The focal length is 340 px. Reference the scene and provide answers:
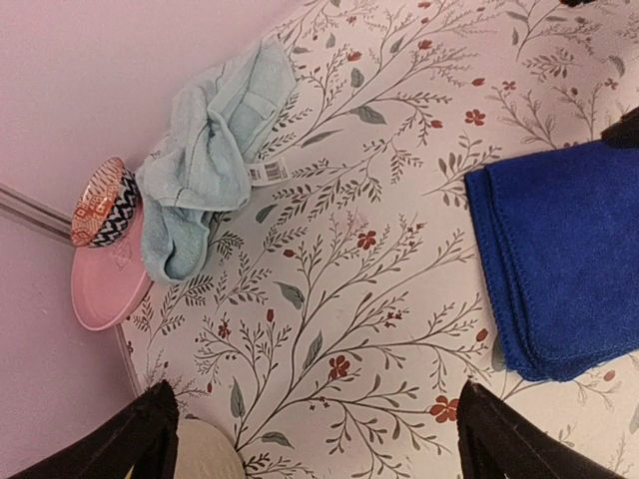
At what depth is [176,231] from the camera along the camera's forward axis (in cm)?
28.9

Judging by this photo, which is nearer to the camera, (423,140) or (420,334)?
(420,334)

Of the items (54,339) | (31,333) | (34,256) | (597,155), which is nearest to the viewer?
(597,155)

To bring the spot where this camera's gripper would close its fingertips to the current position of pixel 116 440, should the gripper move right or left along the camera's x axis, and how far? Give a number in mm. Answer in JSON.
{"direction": "left", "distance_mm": 47}

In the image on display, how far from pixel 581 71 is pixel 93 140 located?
0.57m

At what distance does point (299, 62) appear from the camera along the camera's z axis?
0.35 m

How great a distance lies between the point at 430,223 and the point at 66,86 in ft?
1.47

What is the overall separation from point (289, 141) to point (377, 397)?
232 millimetres

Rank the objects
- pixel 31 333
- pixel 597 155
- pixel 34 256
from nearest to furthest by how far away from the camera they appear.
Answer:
pixel 597 155, pixel 31 333, pixel 34 256

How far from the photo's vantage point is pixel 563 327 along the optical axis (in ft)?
0.50

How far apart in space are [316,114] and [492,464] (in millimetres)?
301

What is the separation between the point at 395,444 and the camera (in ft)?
0.59

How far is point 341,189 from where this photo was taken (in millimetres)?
265

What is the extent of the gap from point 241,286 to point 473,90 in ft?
0.83

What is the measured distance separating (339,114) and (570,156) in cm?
19.6

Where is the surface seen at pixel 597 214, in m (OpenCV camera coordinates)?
(0.174, -0.013, 0.161)

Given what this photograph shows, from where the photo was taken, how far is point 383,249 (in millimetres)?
232

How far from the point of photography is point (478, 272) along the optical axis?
7.75 inches

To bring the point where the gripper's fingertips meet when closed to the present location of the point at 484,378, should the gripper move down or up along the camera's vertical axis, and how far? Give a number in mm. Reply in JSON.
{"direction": "down", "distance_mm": 33}

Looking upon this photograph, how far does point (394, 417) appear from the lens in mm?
187

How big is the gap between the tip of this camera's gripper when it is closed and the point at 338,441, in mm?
134

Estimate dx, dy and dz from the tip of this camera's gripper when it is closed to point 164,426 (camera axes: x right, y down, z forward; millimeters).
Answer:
(-45, 5, -11)

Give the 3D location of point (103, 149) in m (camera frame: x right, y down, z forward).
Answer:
(-0.306, -0.123, 0.414)

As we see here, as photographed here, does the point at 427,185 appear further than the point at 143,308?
No

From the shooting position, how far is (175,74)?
406 millimetres

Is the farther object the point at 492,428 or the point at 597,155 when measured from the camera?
the point at 597,155

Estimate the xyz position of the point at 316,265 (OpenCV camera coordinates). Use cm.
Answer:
(0.0, 2.3, 25.2)
